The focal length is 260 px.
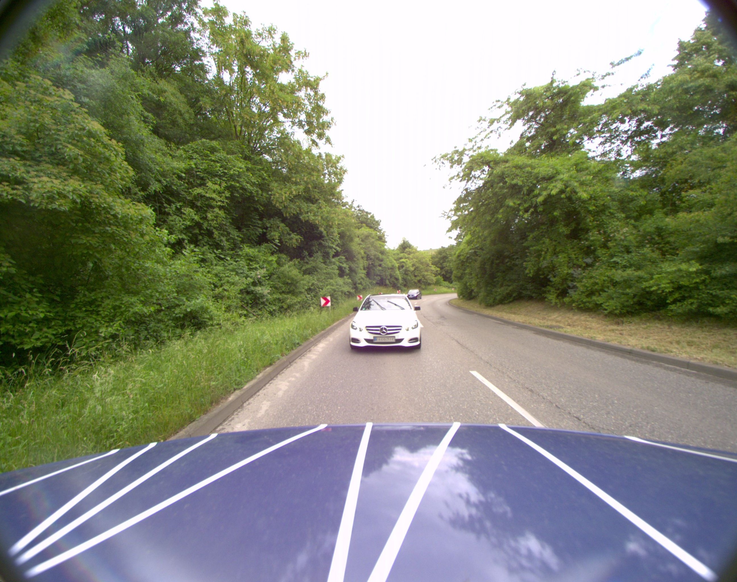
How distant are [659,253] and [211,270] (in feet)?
48.6

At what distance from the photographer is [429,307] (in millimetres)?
24287

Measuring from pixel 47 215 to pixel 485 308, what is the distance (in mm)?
20223

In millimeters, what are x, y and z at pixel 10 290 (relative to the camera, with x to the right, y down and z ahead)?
(-4272, -47, 3073)

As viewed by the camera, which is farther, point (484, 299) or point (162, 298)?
point (484, 299)

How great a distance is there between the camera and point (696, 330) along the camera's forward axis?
6156 mm

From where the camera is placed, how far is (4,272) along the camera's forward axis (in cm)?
293

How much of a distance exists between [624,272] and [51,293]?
13892 mm

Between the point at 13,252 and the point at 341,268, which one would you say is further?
the point at 341,268

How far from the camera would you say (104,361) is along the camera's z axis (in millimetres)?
4509

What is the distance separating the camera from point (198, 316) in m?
6.24

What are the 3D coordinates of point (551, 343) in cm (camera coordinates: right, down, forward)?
(531, 144, 756)

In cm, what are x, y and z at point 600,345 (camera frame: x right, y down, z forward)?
(577, 130, 647)

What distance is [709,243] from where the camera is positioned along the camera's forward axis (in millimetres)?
5549

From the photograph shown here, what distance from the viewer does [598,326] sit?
8.49m

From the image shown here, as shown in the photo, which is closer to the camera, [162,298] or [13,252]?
[13,252]

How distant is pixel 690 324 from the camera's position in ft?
21.1

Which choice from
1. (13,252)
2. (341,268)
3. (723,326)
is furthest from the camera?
(341,268)

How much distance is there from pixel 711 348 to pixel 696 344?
32cm

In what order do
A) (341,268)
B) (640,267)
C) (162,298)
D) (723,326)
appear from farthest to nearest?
(341,268) → (640,267) → (723,326) → (162,298)

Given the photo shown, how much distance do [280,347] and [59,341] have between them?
3.40 meters

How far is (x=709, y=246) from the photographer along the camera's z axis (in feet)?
18.5

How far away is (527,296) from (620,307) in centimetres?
691
